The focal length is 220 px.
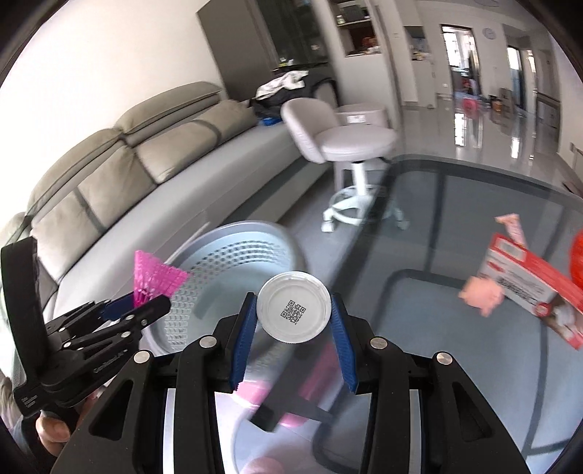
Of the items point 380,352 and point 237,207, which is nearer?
point 380,352

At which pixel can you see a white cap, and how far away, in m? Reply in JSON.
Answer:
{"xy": [293, 307], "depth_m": 0.121}

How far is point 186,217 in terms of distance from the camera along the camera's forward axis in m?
0.57

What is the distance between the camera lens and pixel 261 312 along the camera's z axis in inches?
4.74

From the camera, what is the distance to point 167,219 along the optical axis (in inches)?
20.78

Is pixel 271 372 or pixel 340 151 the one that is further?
pixel 340 151

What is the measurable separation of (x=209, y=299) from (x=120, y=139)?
116.8cm

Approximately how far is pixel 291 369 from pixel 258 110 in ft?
4.01

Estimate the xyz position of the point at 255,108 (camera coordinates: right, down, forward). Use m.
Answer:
(-0.199, -0.769, 1.043)

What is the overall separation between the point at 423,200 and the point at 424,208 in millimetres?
29

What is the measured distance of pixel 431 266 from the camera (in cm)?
25.5

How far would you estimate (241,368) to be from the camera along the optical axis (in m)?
0.07

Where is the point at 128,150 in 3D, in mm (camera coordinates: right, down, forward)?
(-857, -516, 856)

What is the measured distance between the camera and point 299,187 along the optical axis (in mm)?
1026

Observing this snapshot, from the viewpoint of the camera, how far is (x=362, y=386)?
0.06 metres

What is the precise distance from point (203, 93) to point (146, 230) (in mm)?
1240

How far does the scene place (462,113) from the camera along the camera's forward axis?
7.824 ft

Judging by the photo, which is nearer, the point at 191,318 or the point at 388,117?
the point at 191,318
